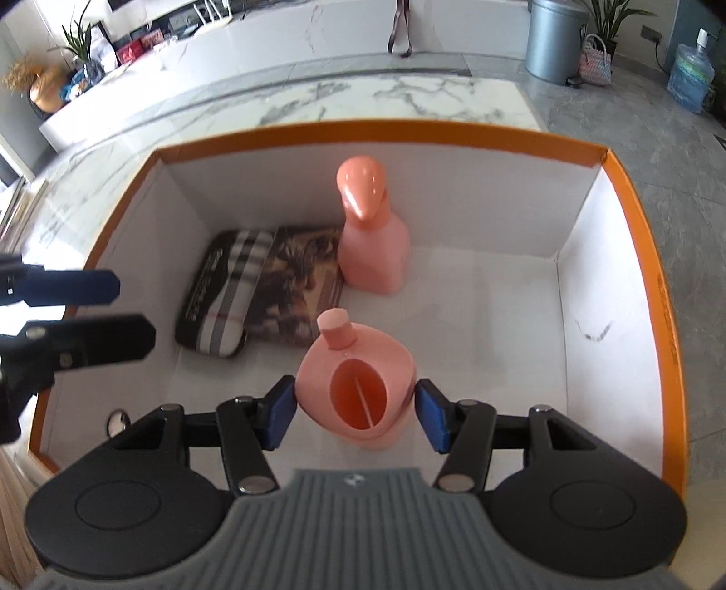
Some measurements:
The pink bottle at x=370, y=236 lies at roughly 19 cm from the camera.
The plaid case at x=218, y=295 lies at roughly 24 cm from the camera.
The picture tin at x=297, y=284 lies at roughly 23 cm from the camera.
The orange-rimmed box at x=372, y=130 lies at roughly 17 cm from the camera.
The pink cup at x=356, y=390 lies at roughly 13 cm from the camera.
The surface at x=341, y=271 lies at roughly 23 cm from the camera.
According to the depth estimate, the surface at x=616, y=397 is 13 cm from the camera.
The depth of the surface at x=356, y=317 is 24 cm.
